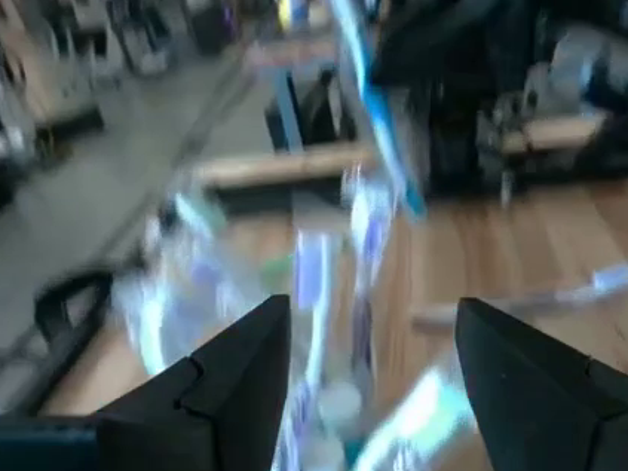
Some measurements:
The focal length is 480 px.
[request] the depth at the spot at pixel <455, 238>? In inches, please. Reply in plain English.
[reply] In camera coordinates, the spot at pixel <455, 238> has a depth of 19.5 inches.
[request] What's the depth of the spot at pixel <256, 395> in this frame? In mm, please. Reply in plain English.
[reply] From the viewpoint of this photo, the spot at pixel <256, 395> is 71 millimeters away.
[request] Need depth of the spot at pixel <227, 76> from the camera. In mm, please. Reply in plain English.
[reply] Measured from the camera, the spot at pixel <227, 76> is 4894 millimeters away.
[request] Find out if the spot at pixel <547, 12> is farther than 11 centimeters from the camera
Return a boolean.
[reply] true
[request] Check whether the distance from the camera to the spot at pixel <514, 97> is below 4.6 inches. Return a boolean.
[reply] false
